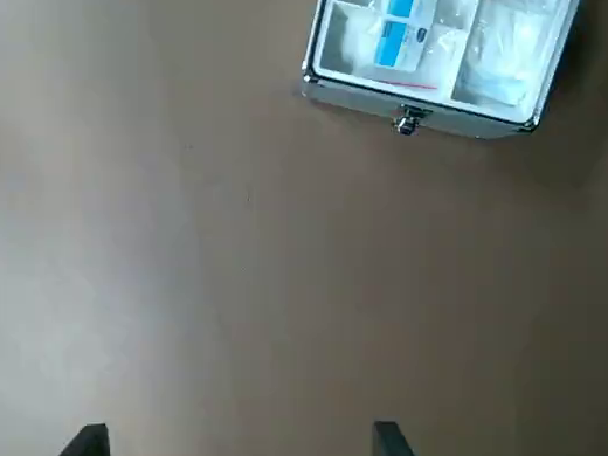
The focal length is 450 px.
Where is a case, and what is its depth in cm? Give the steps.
Location: (451, 59)
Edge pixels: (304, 61), (558, 61)
Apparent size = 558 - 304 = 254 px
Real size ≈ 25.3 cm
Distance = focal length × real size / apparent size = 450 × 25.3 / 254 = 44.8 cm
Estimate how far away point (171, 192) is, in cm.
60.8
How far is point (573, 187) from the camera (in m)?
0.577
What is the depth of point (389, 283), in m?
0.617
